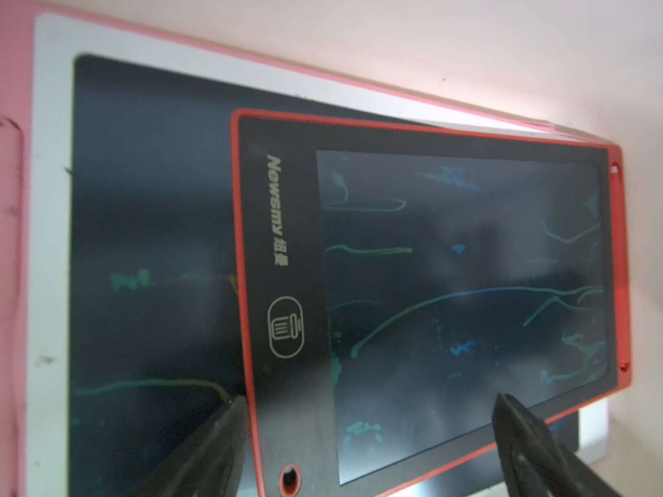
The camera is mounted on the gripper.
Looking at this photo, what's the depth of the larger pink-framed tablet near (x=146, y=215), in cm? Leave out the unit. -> 9.6
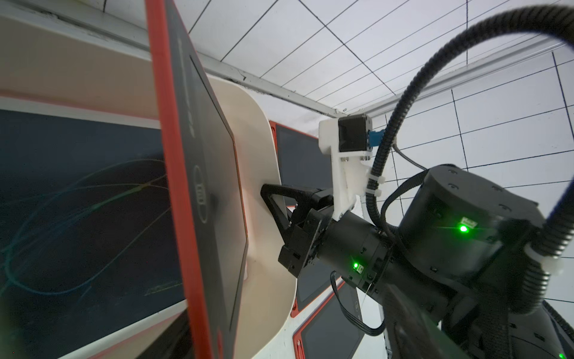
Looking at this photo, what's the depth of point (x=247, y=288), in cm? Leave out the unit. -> 26.6
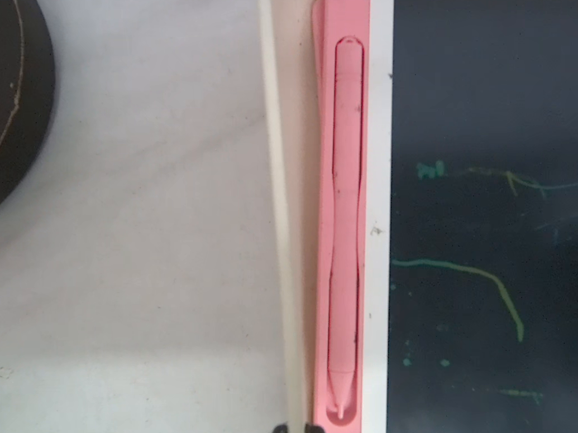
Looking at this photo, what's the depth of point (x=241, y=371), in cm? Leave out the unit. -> 13.5
